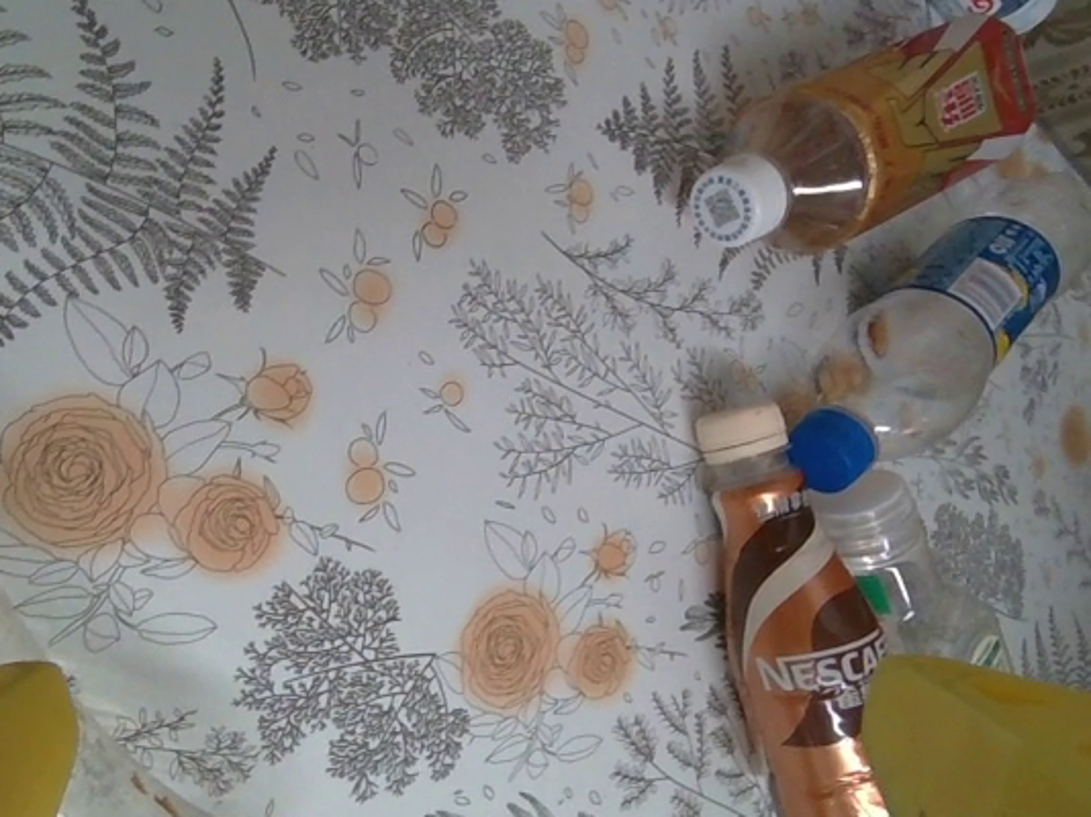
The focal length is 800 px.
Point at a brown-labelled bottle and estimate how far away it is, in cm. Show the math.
Location: (805, 644)
Edges: (729, 643), (876, 622)
Size in pixels = sqrt((876 - 729)**2 + (643 - 622)**2) = 148 px
True size ~ 5.2 cm
Depth = focal length * true size / size in pixels = 800 * 5.2 / 148 = 28.1 cm
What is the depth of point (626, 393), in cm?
30.1
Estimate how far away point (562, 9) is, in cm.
29.3
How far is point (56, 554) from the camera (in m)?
0.199
